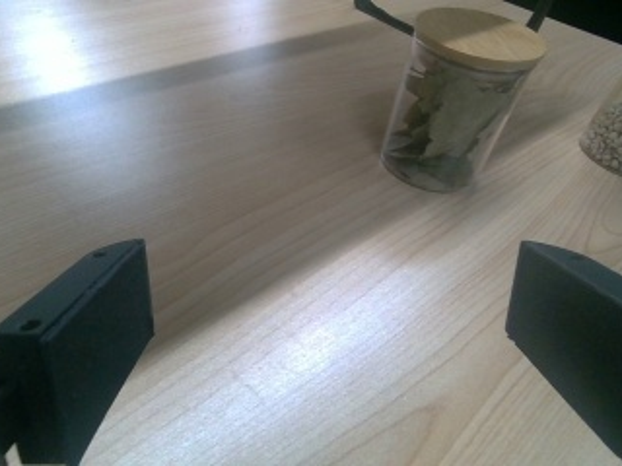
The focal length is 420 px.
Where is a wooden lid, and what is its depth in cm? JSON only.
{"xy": [475, 37], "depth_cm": 20.7}
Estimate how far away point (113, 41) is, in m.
0.353
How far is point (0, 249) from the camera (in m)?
0.198
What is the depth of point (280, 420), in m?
0.157
